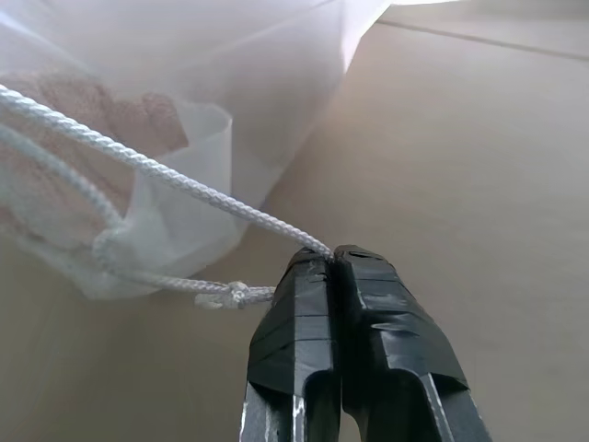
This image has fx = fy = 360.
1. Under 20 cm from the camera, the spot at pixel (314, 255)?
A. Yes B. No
A
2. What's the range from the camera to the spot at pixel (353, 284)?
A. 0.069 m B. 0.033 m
A
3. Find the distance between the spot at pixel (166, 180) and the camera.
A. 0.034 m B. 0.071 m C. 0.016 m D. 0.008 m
B
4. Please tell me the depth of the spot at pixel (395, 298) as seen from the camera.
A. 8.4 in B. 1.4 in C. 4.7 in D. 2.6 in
D
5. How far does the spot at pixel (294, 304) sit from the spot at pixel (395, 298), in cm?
1.8 cm
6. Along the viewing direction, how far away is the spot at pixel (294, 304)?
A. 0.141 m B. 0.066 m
B
